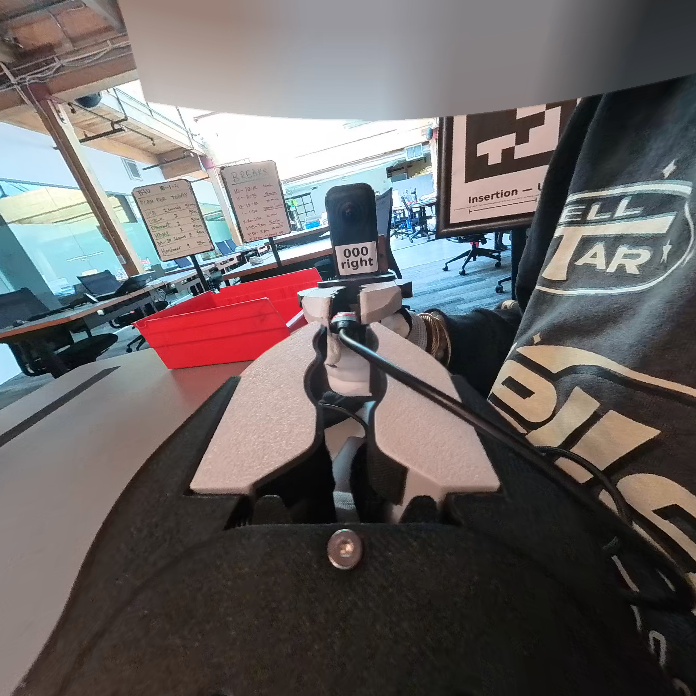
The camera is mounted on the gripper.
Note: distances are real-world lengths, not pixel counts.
The estimated distance from the spot at x=514, y=648 to the spot at x=181, y=403 is 18 inches.
The spot at x=513, y=529 and the spot at x=22, y=211 are 256 inches apart.
Between the spot at x=181, y=403 and the spot at x=190, y=541, the object deeper in the scene is the spot at x=181, y=403.
Seen from the camera, the spot at x=513, y=529 lies at a depth of 2 inches.
